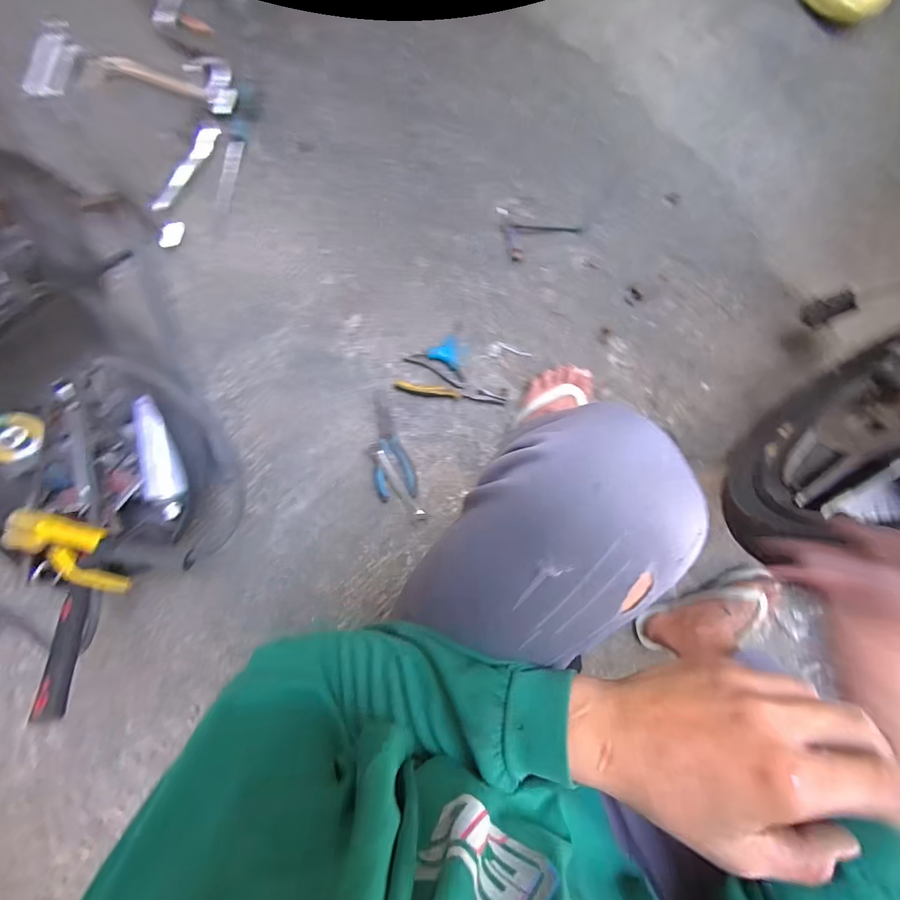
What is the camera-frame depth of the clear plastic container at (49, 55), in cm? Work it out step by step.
Edge pixels: (66, 22), (33, 97)
Physical size across the line of sight ≈ 10.1 cm
Apparent size = sqrt((66 - 33)^2 + (97 - 22)^2) = 82 px
Focal length ≈ 410 px
Depth = focal length * physical size / apparent size = 410 * 10.1 / 82 = 50.5 cm
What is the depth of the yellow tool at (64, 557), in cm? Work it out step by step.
Edge pixels: (0, 538), (131, 580)
Physical size across the line of sight ≈ 20.0 cm
Apparent size = sqrt((131 - 0)^2 + (580 - 538)^2) = 138 px
Depth = focal length * physical size / apparent size = 410 * 20.0 / 138 = 59.4 cm
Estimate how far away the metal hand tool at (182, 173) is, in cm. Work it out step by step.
Edge pixels: (215, 125), (160, 213)
Physical size across the line of sight ≈ 16.8 cm
Apparent size = sqrt((215 - 160)^2 + (213 - 125)^2) = 104 px
Depth = focal length * physical size / apparent size = 410 * 16.8 / 104 = 66.2 cm
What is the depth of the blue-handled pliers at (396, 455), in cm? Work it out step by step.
Edge pixels: (375, 395), (388, 500)
Physical size across the line of sight ≈ 18.8 cm
Apparent size = sqrt((388 - 375)^2 + (500 - 395)^2) = 106 px
Depth = focal length * physical size / apparent size = 410 * 18.8 / 106 = 72.7 cm
